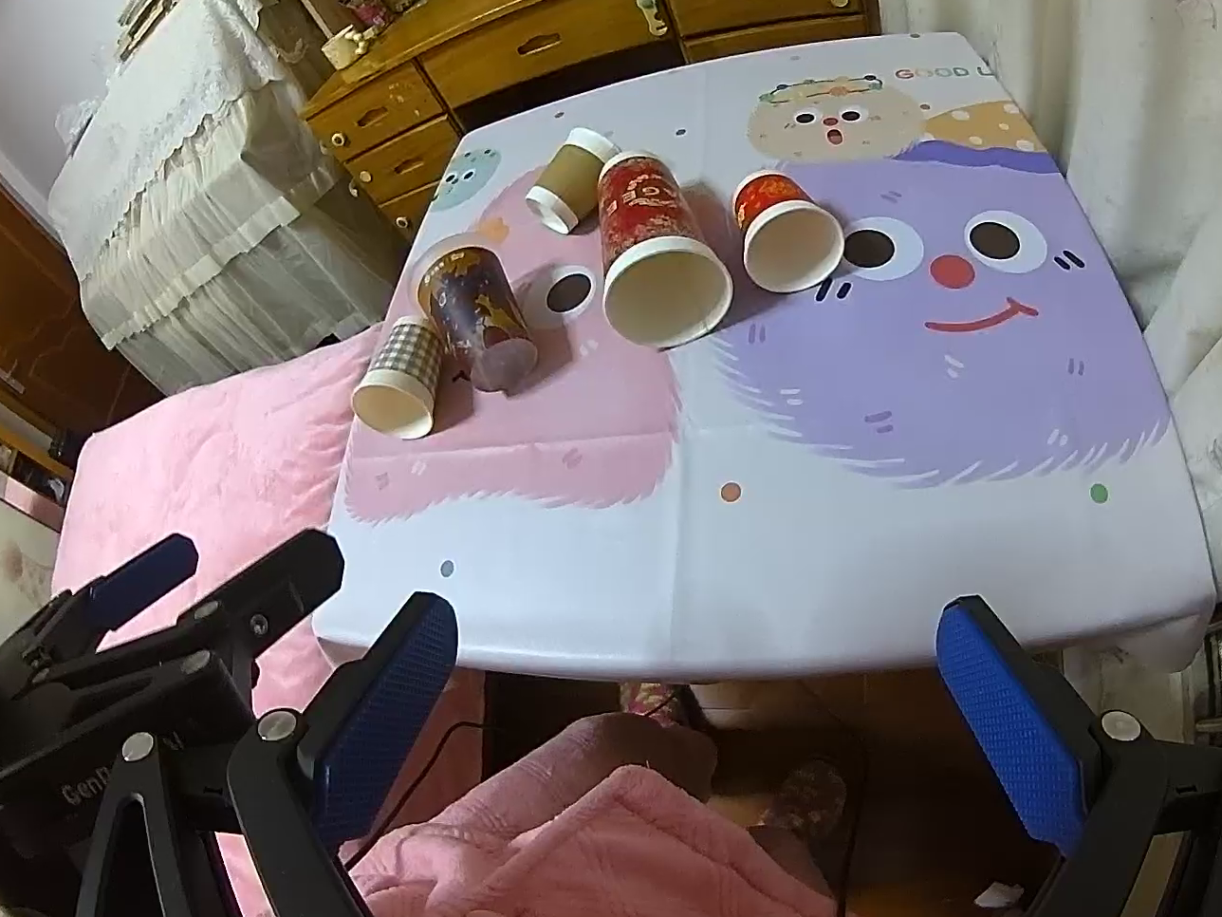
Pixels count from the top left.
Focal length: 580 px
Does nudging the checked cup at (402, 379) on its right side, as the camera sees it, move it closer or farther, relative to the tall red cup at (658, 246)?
farther

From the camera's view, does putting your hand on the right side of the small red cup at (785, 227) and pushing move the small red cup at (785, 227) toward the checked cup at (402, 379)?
yes

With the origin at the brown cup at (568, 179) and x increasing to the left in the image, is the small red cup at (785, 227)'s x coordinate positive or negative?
negative

